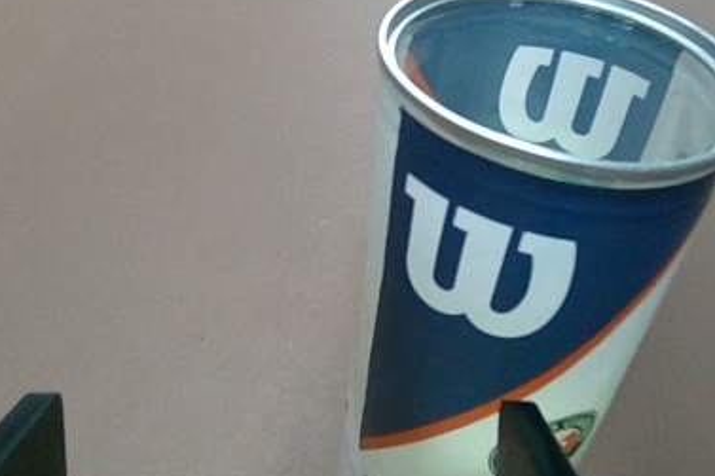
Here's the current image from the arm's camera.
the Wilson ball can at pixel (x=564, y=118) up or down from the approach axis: up
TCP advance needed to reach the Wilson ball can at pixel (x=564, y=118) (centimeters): 3.4
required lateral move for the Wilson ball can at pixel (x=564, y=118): right
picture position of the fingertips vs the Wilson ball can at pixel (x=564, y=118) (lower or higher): lower
